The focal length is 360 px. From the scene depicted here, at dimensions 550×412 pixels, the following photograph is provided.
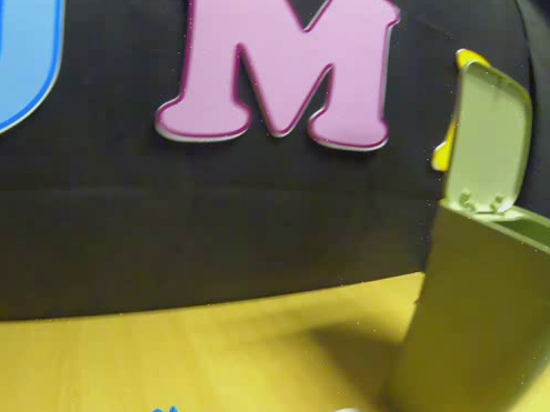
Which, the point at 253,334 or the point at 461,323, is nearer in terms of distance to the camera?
the point at 461,323

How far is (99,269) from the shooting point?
43.9 cm

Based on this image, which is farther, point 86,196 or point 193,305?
point 193,305

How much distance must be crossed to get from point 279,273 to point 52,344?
1.263 ft

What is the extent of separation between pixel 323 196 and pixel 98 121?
0.34 m

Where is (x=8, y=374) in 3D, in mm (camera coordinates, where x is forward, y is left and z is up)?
(310, 331, -243)

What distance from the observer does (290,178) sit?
0.50 meters

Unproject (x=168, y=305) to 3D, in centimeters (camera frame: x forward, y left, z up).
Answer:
(52.4, 16.6, -18.0)

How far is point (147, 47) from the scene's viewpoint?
1.174 ft

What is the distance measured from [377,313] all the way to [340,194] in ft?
0.87

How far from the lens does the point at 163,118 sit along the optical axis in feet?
1.29

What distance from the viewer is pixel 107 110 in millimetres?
362

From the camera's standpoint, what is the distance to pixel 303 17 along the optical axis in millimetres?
420

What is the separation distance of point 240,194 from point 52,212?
0.25m

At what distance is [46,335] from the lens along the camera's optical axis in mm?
413

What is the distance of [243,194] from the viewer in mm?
484

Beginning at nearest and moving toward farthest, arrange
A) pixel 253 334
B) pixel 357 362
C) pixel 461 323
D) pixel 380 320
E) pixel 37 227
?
pixel 461 323
pixel 37 227
pixel 357 362
pixel 253 334
pixel 380 320

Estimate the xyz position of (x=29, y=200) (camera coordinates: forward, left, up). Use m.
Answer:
(0.352, 0.288, 0.018)

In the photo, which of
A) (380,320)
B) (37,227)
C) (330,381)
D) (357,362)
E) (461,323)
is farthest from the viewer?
(380,320)

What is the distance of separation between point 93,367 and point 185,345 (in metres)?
0.14

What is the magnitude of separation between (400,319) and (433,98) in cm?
43.2

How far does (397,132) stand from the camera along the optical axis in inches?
20.86
